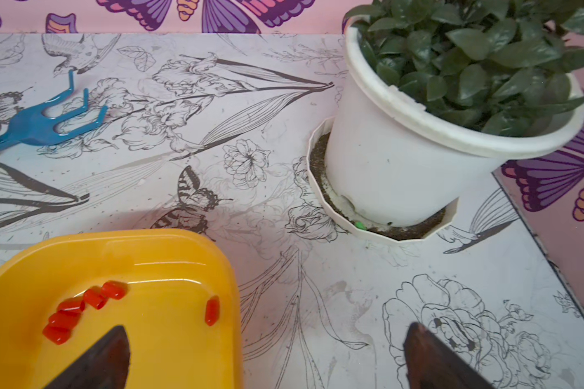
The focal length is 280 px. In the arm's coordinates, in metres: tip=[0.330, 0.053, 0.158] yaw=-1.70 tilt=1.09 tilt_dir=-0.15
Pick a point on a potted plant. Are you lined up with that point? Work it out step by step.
Potted plant: pixel (463, 94)
Going straight down, the gripper lands at: (257, 375)
Error right in the picture ≈ 0.117 m
Error up in the picture ≈ 0.123 m
Picture right, in the arm's axes = (cos(yaw), sin(yaw)) = (cos(-1.70), sin(-1.70)) = (-0.129, -0.992)
Picture up, in the arm's axes = (-sin(yaw), cos(yaw)) = (0.992, -0.129)
Move = error right × picture right + error up × picture up = 0.117 × (-0.129, -0.992) + 0.123 × (0.992, -0.129) = (0.107, -0.132) m
Target = tip + move = (0.330, 0.053) + (0.107, -0.132) = (0.437, -0.079) m
Distance to move = √(0.107² + (-0.132)²) = 0.170 m
Lined up (within 0.02 m)? 0.170 ≥ 0.02, so no
